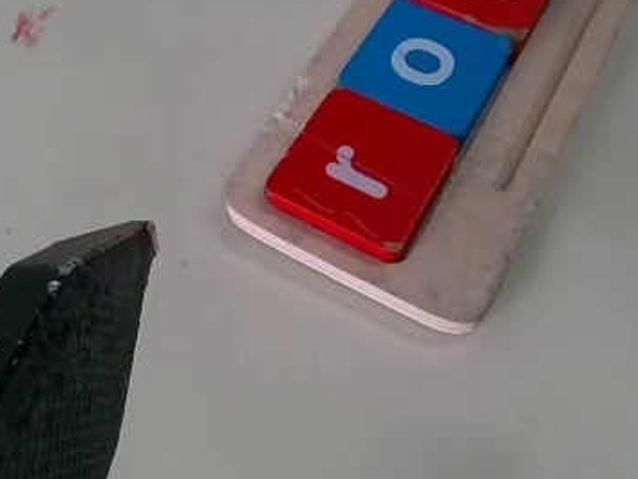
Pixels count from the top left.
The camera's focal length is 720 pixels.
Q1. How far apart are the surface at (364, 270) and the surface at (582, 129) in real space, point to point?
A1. 6.6 centimetres.

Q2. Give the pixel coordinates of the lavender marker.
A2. Not in this picture.

